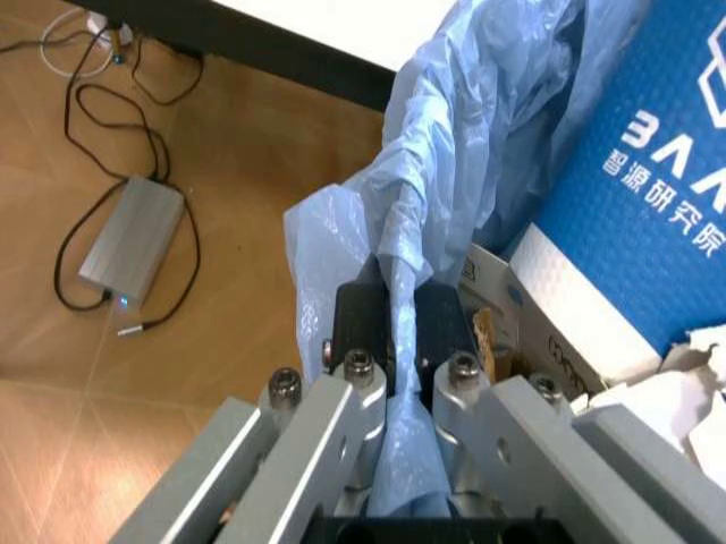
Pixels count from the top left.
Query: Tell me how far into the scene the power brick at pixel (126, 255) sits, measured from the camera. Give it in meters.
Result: 0.855 m
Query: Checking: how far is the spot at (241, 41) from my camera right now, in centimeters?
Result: 26.7 cm
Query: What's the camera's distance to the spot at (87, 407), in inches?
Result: 29.5 in
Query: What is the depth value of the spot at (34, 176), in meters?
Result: 0.893 m
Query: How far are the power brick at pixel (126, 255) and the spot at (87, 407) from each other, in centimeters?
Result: 26.1 cm
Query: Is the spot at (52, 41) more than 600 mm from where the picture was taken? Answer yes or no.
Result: Yes
